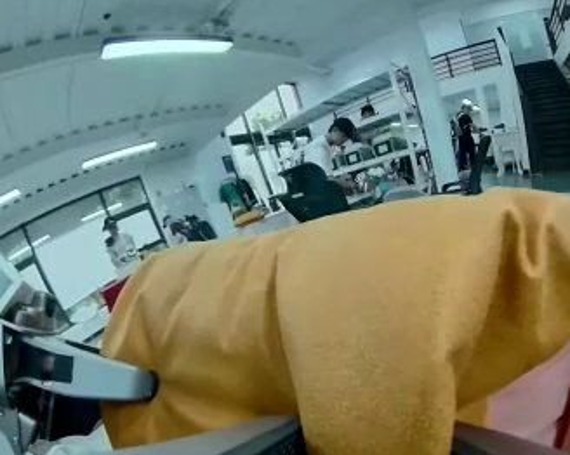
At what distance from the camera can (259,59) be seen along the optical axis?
3409mm

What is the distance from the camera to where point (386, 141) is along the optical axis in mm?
2655

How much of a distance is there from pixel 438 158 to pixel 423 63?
3.427 feet

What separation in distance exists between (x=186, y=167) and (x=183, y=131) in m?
1.085

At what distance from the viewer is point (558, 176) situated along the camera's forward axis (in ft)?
7.829

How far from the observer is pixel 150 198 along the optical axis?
5.409 m

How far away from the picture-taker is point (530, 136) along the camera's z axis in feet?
10.301

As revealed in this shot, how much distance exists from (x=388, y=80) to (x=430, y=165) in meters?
1.030

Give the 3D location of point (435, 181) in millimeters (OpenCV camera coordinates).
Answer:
(1629, -581, 2634)

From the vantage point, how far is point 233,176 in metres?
6.375

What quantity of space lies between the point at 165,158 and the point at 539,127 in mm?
7199

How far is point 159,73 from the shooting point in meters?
2.993

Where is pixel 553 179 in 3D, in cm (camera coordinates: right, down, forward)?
(335.3, -84.5, 231.2)

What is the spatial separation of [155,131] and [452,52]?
710.4cm

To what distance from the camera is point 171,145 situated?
5.368 meters

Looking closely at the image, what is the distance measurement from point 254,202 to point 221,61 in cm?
360.1

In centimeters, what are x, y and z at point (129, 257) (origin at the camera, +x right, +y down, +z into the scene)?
(-192.3, 30.2, 319.7)

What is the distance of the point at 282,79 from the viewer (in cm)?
380.1
